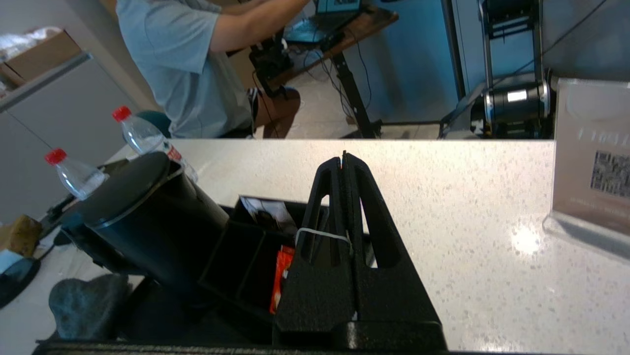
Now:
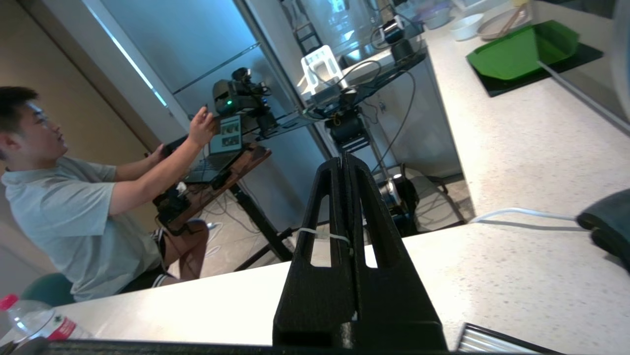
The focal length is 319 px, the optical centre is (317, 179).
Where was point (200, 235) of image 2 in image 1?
[293, 105]
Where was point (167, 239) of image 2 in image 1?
[260, 100]
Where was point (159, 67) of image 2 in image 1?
out of view
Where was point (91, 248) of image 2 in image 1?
[188, 87]
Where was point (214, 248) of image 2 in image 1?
[293, 125]
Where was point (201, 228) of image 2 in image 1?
[296, 96]
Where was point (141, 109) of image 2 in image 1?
out of view
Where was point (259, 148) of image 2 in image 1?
[382, 11]
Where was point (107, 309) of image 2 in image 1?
[208, 151]
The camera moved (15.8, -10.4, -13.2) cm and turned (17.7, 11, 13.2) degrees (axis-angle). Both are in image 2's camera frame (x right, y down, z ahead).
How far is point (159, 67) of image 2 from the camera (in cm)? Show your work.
Same point in image 1: out of view, so can't triangulate
Depth ≈ 167.7 cm
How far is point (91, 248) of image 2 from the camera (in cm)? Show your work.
Same point in image 1: (188, 87)
Lens distortion: small
Without the rotation = (188, 87) rotated by (-17.7, -11, -13.2) degrees = (107, 225)
Disparity in y = 225 − 248 = -23 px
Pixels from centre = 225 − 179 = 46 px
Depth = (focal length × move down − pixels from centre × move ahead) / disparity = (319 × (-10.4) − 46 × (-13.2)) / (-23) = (-3317.6 − (-607.2)) / (-23) = -2710.4 / (-23) = 117.8 cm
